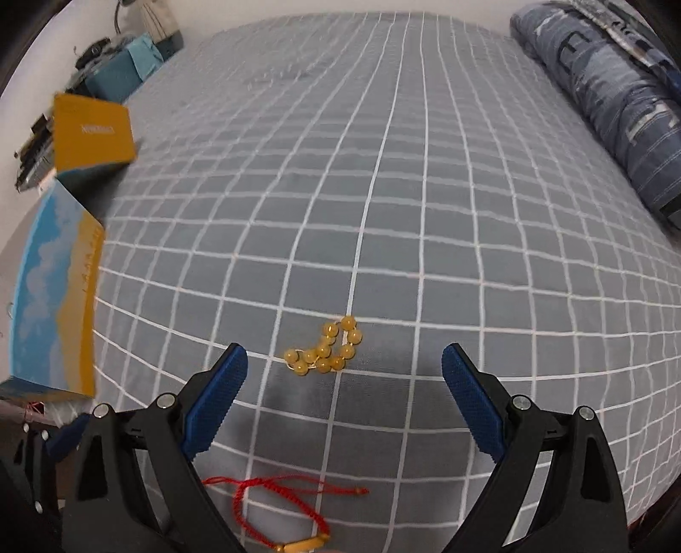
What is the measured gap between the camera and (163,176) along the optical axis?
276 millimetres

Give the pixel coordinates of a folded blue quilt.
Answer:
(605, 94)

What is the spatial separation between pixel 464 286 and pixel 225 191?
246mm

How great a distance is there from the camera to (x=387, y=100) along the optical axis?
332mm

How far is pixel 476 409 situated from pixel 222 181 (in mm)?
300

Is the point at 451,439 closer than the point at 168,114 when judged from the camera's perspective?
Yes

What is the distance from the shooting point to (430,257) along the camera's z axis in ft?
0.645

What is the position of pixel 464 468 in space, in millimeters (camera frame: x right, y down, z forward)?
(78, 128, 128)

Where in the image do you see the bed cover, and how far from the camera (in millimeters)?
(383, 192), 230 millimeters

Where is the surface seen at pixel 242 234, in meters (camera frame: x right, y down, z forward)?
(-0.092, -0.038, 0.215)

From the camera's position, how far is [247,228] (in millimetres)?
218

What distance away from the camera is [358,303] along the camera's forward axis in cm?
18.3

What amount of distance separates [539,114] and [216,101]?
2.097ft

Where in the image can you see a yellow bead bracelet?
(328,350)

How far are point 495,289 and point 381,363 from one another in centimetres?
10.5

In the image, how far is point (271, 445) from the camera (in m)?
0.143

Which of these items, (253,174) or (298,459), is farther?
(253,174)

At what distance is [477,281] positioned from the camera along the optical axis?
0.609 ft

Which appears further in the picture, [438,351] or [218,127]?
[218,127]

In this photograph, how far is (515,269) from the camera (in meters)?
0.188
